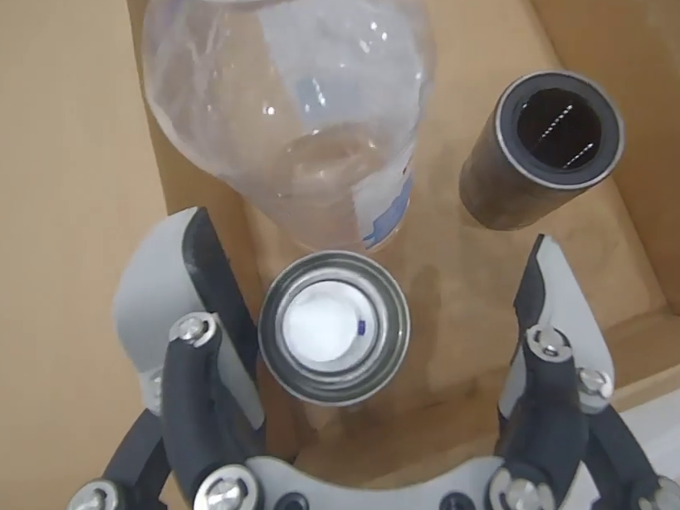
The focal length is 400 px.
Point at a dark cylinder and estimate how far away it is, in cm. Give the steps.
Location: (553, 135)
Opposite edges: (502, 95), (566, 200)
Size in pixels = √((566 − 502)² + (200 − 95)²) = 123 px
Actual size ≈ 4.8 cm
Distance = focal length × actual size ÷ size in pixels = 400 × 4.8 ÷ 123 = 15.6 cm
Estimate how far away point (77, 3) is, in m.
0.179
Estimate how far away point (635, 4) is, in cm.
17.5
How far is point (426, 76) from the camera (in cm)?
9.1
